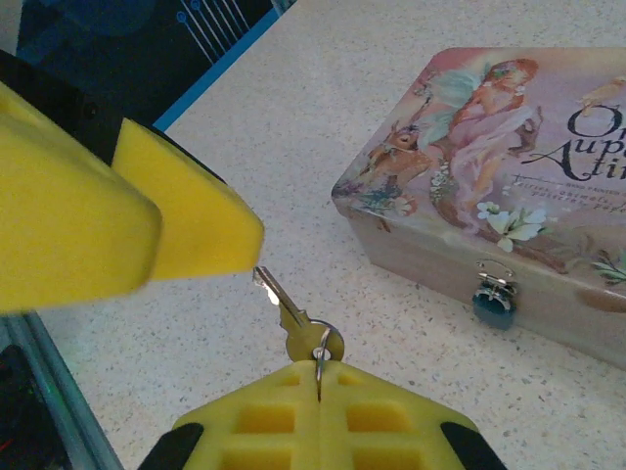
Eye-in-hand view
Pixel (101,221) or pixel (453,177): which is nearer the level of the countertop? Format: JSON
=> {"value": "pixel (453,177)"}
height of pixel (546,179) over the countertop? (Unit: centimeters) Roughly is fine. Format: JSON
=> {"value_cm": 8}
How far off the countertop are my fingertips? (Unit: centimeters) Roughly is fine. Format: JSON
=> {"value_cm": 19}
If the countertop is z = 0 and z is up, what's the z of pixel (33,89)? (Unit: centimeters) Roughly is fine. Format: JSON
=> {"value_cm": 25}
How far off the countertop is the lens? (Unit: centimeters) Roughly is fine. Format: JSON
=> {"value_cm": 28}
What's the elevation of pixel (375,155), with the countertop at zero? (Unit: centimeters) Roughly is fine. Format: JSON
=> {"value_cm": 9}
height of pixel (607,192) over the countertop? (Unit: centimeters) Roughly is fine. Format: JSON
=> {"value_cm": 8}
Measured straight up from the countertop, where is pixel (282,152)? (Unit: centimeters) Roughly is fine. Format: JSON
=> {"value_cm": 0}
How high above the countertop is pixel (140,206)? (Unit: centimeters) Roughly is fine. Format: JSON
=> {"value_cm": 25}
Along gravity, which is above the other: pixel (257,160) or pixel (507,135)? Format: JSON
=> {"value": "pixel (507,135)"}
